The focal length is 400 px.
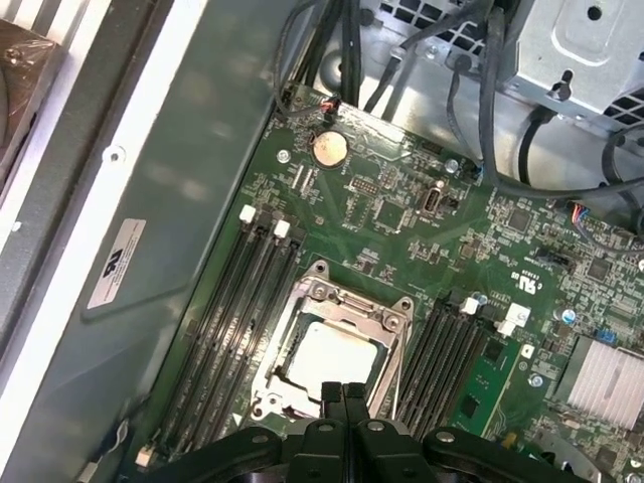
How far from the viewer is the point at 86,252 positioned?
3.44 inches

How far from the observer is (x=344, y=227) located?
0.781 feet

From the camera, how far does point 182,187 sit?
15.3 cm

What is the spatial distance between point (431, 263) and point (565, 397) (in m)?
0.112

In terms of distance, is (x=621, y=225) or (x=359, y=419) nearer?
(x=359, y=419)

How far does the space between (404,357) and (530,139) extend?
0.507ft

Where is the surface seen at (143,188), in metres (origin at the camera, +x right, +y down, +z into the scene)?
(-0.053, -0.017, 0.120)

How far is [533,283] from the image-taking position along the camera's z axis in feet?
0.794

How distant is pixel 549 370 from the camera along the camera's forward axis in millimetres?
243

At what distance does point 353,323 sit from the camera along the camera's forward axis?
0.232 m

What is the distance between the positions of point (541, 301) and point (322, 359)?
13.8cm

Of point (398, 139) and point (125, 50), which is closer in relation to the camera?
point (125, 50)

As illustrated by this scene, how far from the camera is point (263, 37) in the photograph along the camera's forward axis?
0.553 feet

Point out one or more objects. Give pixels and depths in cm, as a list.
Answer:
- cpu cover (347,294): 23.3 cm

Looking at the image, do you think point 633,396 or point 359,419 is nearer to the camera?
point 359,419

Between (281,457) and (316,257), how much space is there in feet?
0.471

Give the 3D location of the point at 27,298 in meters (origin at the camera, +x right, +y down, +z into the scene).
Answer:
(-0.064, 0.012, 0.087)

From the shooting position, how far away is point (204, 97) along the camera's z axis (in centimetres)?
13.5
